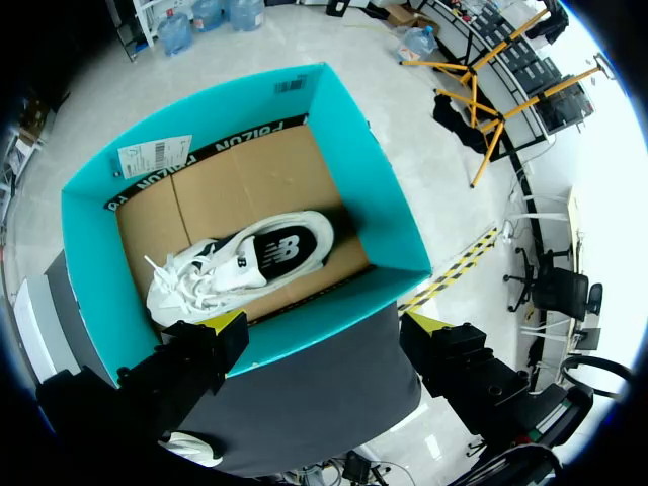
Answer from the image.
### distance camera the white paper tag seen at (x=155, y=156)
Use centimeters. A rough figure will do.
approx. 21 cm

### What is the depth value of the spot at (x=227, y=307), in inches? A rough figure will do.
approx. 9 in

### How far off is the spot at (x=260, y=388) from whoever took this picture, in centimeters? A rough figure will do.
approx. 30 cm

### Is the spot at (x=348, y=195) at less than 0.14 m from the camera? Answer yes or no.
no

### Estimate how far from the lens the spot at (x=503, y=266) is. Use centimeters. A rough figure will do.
approx. 150 cm

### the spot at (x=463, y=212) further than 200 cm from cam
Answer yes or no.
no

